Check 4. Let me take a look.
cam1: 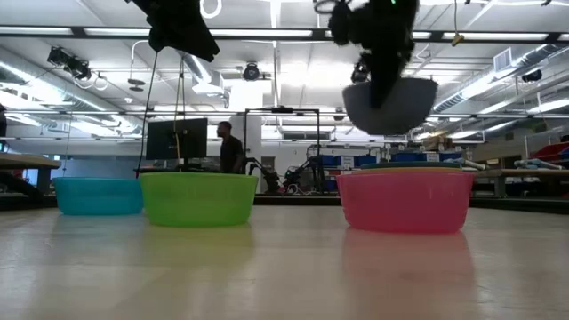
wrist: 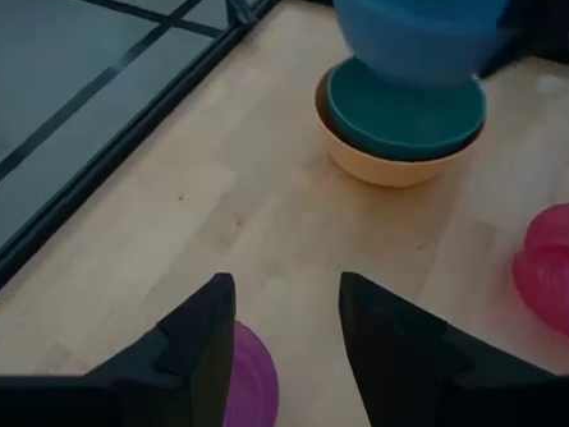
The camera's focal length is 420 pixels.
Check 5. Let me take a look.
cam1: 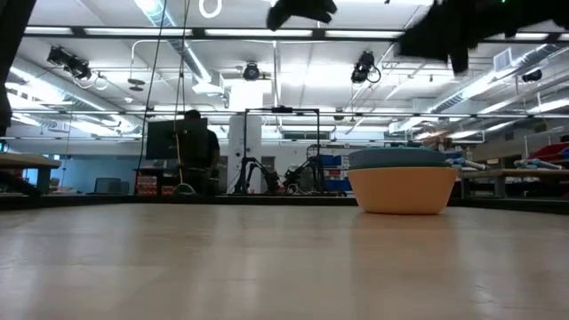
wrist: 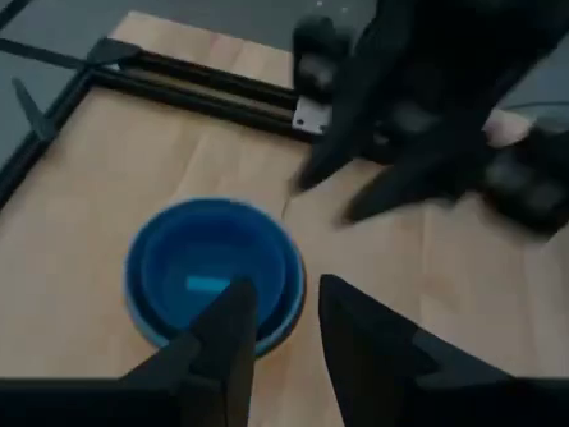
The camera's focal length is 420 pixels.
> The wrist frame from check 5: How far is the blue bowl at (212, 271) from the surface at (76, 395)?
36.9 cm
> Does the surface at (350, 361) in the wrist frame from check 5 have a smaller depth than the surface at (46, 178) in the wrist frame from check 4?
Yes
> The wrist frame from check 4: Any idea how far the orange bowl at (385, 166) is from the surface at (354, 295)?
31.8 cm
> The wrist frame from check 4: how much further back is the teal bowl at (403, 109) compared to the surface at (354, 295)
32.5 cm
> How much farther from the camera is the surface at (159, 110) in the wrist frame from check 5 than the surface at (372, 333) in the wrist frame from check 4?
46.8 cm
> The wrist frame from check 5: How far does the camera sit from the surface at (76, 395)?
3.3 cm
